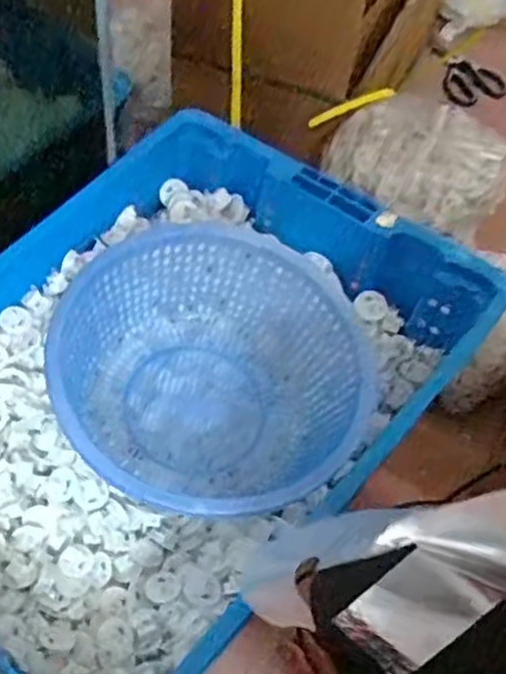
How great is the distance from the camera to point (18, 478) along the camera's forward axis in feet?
2.087

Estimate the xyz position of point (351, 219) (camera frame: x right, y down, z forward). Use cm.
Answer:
(9.1, -11.0, 77.1)

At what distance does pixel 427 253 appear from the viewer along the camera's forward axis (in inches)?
29.31

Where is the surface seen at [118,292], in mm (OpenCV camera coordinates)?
(-129, -40, 685)

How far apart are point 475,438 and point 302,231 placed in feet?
1.231

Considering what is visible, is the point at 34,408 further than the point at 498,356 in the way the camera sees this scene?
No

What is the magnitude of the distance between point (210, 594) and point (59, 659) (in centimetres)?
14.7

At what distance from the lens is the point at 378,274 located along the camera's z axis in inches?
31.02

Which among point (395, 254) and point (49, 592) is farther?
point (395, 254)

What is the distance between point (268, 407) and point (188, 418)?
0.260 ft

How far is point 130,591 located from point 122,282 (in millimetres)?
291

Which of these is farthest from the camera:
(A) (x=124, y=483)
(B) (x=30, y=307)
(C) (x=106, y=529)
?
(B) (x=30, y=307)

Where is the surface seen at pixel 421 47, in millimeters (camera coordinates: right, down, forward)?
(282, -499, 1466)

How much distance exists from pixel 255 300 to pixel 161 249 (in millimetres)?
105

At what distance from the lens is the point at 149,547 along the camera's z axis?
63.5cm

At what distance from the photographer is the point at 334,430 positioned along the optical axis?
70.4 centimetres

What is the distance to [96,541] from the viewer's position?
64.1cm

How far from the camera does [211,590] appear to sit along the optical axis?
0.619m

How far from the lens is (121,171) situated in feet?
2.681

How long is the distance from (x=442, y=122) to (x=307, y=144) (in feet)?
0.571

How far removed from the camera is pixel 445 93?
53.62 inches

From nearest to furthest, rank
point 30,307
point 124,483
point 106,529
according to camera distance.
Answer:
1. point 124,483
2. point 106,529
3. point 30,307

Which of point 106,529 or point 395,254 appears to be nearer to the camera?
point 106,529
